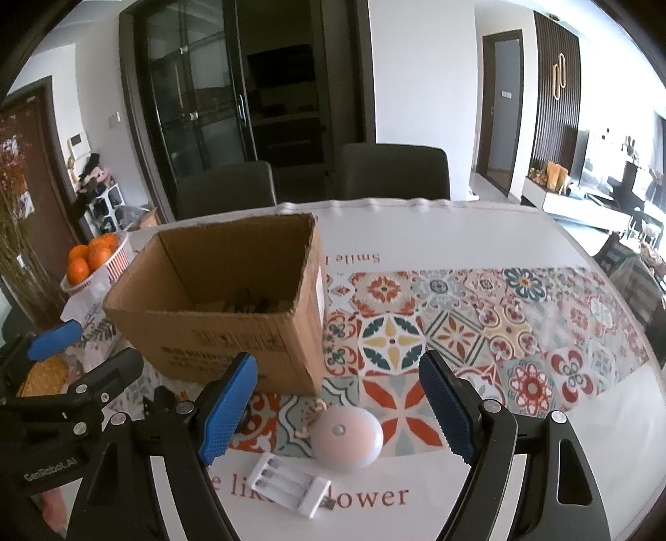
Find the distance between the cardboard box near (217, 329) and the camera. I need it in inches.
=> Roughly 7.4 inches
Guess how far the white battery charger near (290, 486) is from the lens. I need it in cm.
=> Roughly 19.4 centimetres
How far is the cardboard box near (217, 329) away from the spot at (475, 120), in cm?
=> Roughly 162.6 centimetres
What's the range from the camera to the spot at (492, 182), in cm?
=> Roughly 276.7 centimetres
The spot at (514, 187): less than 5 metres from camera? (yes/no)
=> Yes
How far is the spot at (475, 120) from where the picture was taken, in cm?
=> Roughly 110.1 centimetres
